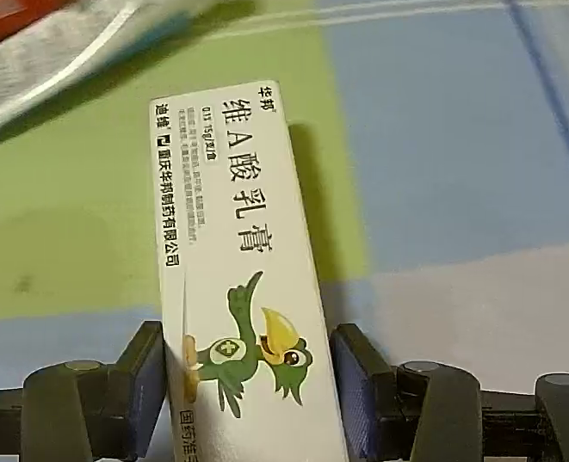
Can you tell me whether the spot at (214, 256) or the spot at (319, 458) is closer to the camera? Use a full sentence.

The spot at (214, 256) and the spot at (319, 458) differ in depth, and the closer of them is the spot at (319, 458).

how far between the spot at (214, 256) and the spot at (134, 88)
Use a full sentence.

From the spot at (214, 256) to the spot at (134, 88) it is 0.105 meters.

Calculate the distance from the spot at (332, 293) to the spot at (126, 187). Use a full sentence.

Measured point to point, the spot at (332, 293) and the spot at (126, 187) are 0.075 meters apart.

